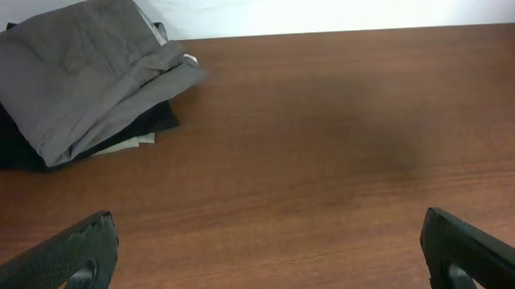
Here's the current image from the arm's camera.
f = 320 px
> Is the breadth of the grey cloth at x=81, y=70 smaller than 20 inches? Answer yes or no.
yes
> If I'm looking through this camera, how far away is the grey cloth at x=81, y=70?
0.497 metres
